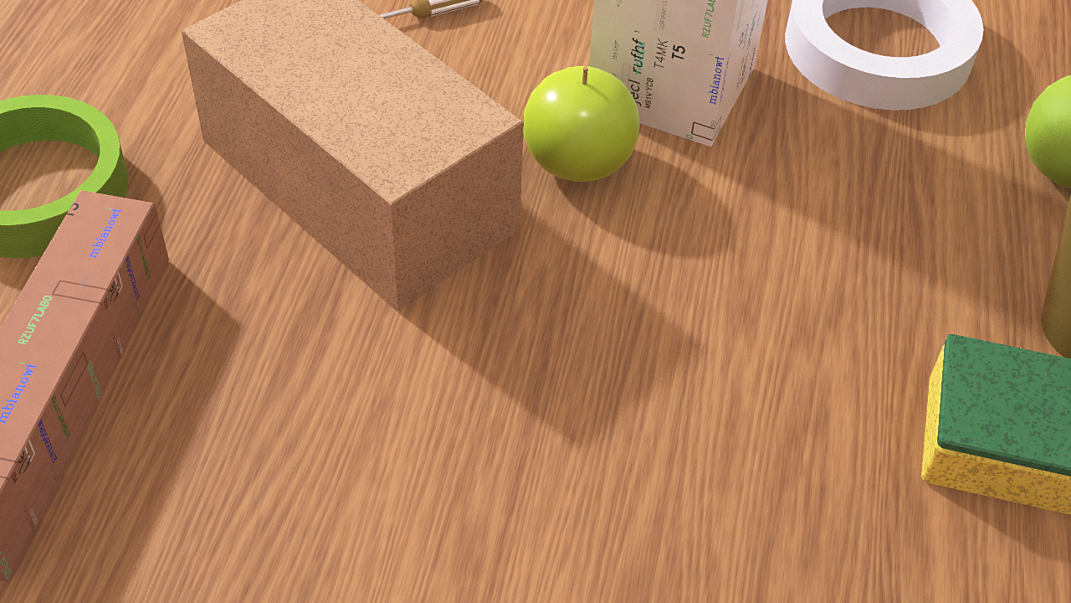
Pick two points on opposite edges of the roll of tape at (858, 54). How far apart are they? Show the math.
Real size: about 10.5 cm
Edge pixels: (789, 54), (976, 54)
Size in the image = 976 - 789 = 187 px
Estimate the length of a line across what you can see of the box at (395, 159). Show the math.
Real size: about 18.3 cm
Edge pixels: (224, 8), (494, 246)
Size in the image = sqrt((494 - 224)^2 + (246 - 8)^2) = 360 px
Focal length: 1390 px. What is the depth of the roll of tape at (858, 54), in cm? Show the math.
Distance = focal length * real size / size in the image = 1390 * 10.5 / 187 = 78.0 cm
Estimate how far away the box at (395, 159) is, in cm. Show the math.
Distance = focal length * real size / size in the image = 1390 * 18.3 / 360 = 70.7 cm
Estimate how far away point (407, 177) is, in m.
0.64
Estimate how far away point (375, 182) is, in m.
0.64
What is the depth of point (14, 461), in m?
0.57
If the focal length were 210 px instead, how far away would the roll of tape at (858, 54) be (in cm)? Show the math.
Distance = focal length * real size / size in the image = 210 * 10.5 / 187 = 11.8 cm
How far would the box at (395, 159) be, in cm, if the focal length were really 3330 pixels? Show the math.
Distance = focal length * real size / size in the image = 3330 * 18.3 / 360 = 169.3 cm
